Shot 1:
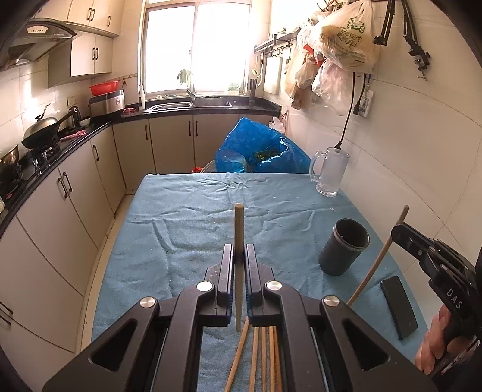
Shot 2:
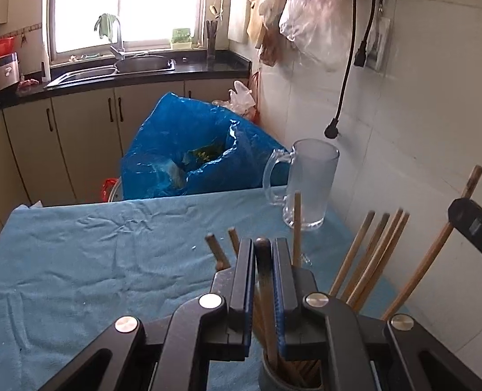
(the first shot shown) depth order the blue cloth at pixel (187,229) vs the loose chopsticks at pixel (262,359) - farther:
The blue cloth
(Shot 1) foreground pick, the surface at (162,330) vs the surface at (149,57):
The surface at (162,330)
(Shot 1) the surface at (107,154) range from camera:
119.6 centimetres
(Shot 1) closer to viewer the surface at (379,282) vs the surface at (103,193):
The surface at (379,282)
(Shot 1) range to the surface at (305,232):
44.2 centimetres
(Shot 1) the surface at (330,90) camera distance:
61.1 centimetres
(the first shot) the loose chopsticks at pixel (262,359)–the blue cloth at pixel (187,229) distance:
31.7 centimetres
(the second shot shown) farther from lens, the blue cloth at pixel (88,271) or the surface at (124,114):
The surface at (124,114)
